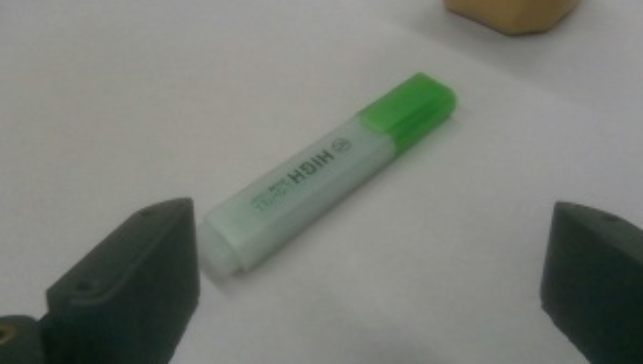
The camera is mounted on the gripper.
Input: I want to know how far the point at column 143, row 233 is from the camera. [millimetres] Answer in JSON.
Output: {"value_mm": 81}
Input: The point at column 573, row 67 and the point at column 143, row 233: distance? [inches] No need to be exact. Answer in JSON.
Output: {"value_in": 9}
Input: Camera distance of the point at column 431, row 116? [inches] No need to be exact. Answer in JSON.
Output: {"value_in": 8}
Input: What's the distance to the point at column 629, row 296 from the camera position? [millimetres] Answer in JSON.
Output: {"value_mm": 74}
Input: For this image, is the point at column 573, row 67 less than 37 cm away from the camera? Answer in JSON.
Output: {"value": true}
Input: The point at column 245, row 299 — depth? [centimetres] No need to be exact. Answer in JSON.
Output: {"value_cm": 16}
